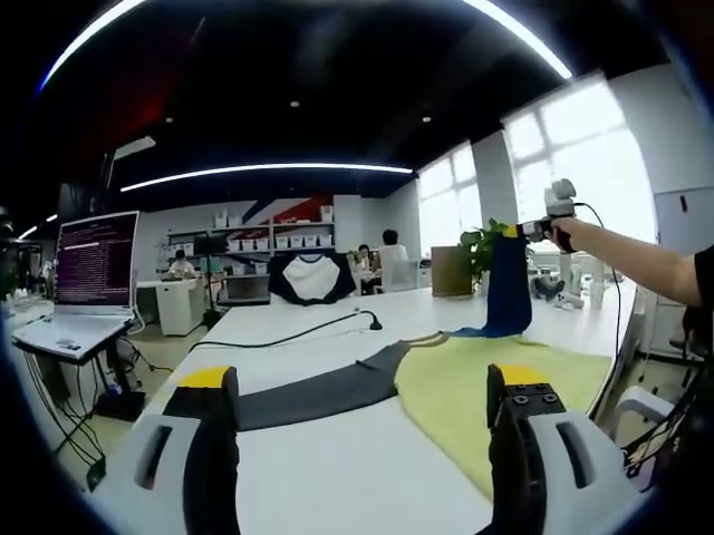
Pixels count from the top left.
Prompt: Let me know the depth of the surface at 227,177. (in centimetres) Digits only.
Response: 396.7

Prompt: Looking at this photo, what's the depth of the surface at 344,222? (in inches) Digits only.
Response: 214.1

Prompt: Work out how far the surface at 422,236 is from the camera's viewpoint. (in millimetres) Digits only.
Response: 4542

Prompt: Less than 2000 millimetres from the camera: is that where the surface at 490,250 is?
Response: Yes.

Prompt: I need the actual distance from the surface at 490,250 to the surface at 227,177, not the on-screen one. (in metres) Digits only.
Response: 4.856

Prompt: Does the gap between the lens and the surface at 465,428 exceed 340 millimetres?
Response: No.

